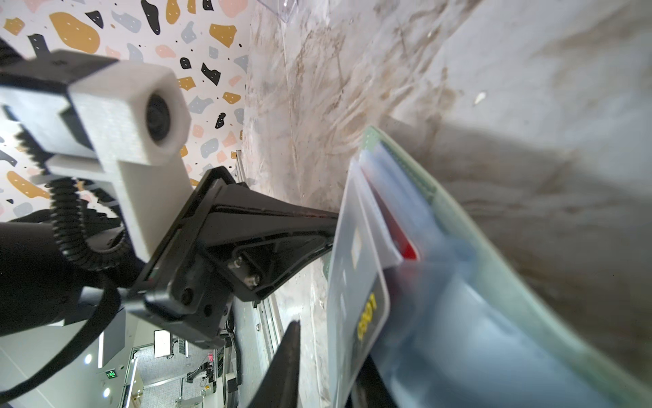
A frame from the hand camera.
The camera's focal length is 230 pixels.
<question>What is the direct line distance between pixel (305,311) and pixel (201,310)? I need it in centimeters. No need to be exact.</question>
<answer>10 cm</answer>
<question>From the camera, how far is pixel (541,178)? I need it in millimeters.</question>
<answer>61 mm</answer>
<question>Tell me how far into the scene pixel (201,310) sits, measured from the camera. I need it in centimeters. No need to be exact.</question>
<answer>13 cm</answer>
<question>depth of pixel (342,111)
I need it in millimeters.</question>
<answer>151 mm</answer>
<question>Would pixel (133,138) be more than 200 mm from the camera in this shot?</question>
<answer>nope</answer>
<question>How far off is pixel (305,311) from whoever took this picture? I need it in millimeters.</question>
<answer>205 mm</answer>
